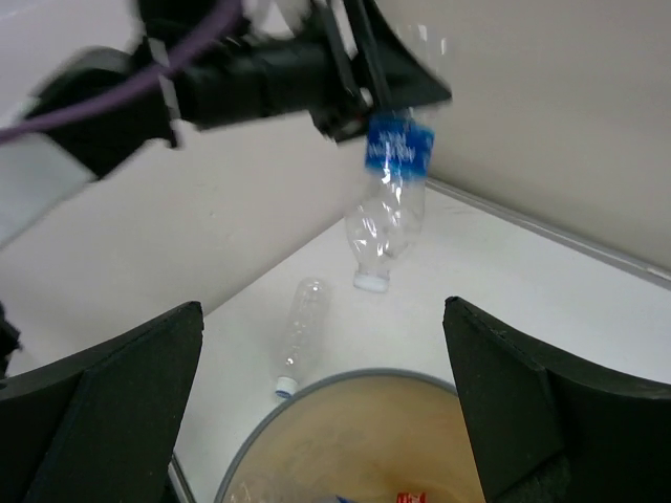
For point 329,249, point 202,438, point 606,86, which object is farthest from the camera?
point 329,249

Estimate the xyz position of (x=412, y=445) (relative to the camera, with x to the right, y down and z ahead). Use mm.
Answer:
(73, 185, 399)

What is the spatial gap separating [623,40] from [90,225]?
79.7 cm

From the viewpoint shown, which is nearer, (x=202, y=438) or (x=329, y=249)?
(x=202, y=438)

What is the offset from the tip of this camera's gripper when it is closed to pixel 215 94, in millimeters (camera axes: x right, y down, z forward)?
(-76, -126, 126)

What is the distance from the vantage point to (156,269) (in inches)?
29.32

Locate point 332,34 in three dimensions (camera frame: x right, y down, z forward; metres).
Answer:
(-0.003, -0.156, 0.292)

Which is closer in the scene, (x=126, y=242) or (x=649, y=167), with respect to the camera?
(x=649, y=167)

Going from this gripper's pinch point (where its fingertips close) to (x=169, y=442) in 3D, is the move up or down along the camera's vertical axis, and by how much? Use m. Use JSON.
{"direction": "down", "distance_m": 0.035}

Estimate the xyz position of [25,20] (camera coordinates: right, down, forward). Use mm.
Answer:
(-393, -295, 517)

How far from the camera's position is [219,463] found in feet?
1.938

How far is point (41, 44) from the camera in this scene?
53.4 cm

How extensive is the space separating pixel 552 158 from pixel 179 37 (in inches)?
25.14

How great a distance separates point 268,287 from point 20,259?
1.334ft

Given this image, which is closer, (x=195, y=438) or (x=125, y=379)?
(x=125, y=379)

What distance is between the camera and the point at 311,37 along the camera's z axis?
0.298 meters

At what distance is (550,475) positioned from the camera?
75mm

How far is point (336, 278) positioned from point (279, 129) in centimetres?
30.2

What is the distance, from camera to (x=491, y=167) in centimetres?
82.2

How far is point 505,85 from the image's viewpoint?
69.0 centimetres

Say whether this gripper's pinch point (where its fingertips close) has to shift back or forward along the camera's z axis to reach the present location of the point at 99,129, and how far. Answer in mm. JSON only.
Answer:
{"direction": "forward", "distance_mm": 106}

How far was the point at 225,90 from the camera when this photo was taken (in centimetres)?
27.6

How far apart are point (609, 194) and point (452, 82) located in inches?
13.39

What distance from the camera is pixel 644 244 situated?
64.8 cm

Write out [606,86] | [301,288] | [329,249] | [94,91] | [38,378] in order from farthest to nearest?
[329,249] → [301,288] → [606,86] → [94,91] → [38,378]

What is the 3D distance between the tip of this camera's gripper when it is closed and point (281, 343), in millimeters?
596

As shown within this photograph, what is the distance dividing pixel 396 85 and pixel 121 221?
1.795ft
